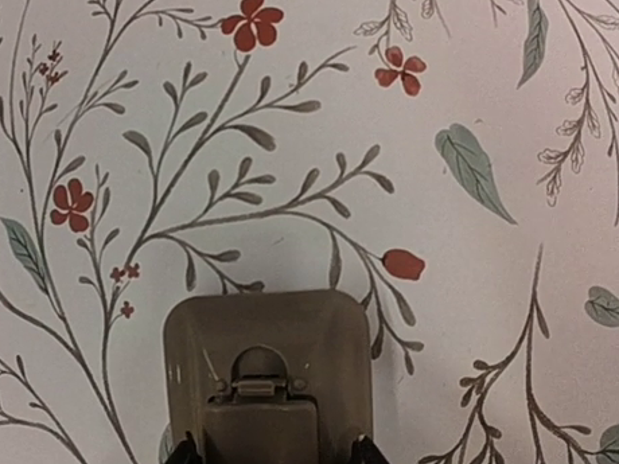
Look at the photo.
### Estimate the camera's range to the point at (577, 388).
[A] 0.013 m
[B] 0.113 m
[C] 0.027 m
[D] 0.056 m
[B]

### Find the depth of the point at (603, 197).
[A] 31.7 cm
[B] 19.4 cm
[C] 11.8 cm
[C]

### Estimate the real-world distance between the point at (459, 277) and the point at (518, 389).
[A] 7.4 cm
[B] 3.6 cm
[B]

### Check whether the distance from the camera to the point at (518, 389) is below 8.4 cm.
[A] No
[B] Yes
[A]

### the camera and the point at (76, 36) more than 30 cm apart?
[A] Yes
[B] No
[B]

